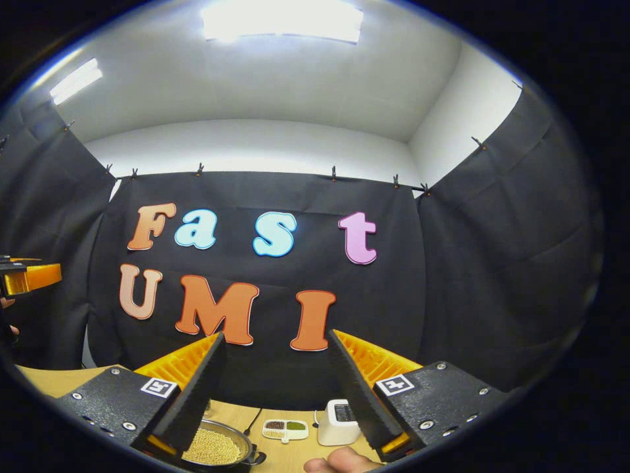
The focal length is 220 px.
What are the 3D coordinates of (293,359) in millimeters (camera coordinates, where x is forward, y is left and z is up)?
(670, 59, -506)

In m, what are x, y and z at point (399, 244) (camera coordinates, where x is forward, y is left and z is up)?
(0.878, -0.366, -0.030)

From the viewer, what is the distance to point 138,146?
155.7 centimetres

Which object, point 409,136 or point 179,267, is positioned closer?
point 179,267

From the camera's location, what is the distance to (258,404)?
0.581m

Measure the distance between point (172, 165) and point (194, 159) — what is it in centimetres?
22.1

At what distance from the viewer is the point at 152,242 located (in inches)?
30.01

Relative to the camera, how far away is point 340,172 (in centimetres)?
176.8

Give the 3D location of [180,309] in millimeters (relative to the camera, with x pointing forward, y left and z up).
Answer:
(678, 514, -317)

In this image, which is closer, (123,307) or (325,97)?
(123,307)

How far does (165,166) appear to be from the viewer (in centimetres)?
152.2

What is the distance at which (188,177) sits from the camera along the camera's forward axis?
0.910m

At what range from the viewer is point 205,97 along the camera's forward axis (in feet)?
4.890

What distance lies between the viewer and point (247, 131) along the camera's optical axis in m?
1.798

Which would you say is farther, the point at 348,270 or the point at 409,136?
the point at 409,136

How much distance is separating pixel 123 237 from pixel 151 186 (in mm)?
342

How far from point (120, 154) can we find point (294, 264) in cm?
242.2

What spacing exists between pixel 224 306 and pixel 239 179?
639mm

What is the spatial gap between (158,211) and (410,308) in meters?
1.222

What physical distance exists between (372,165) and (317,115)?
797mm

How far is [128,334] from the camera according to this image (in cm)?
59.4
